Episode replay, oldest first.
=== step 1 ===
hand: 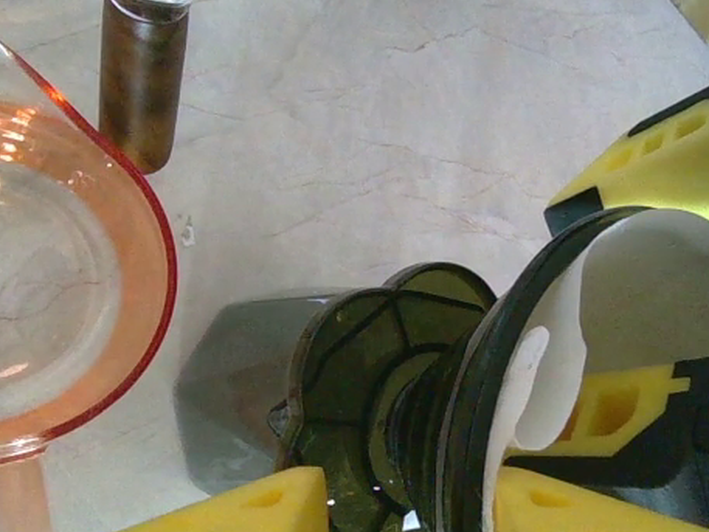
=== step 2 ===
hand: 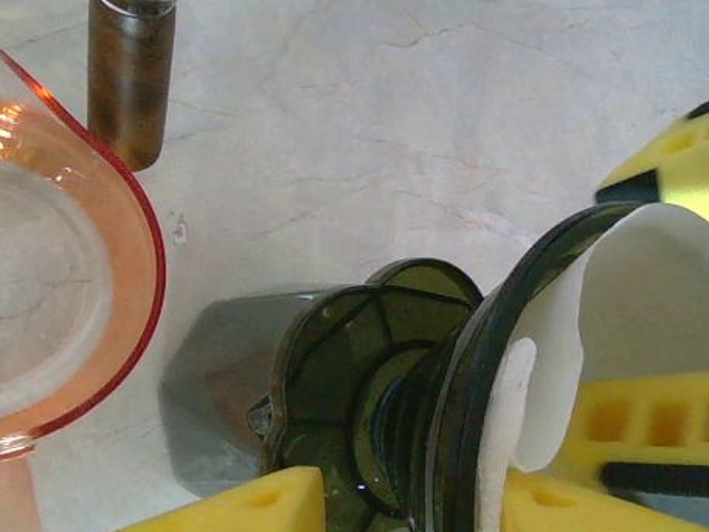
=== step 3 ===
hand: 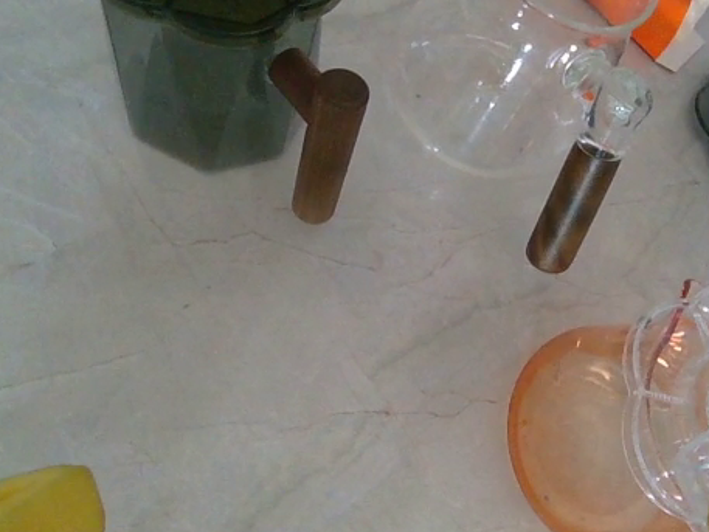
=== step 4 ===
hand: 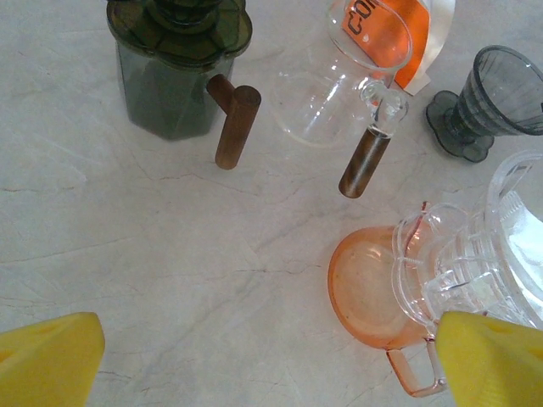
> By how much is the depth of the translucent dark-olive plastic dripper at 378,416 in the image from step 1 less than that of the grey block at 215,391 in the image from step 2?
7.5 centimetres
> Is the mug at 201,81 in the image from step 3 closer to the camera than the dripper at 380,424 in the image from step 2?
nope
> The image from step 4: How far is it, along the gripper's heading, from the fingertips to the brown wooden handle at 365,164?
18.3 centimetres
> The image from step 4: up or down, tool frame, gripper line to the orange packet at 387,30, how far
8.6 centimetres up
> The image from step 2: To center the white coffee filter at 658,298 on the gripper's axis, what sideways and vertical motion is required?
5.7 centimetres to the right, 0.7 centimetres up
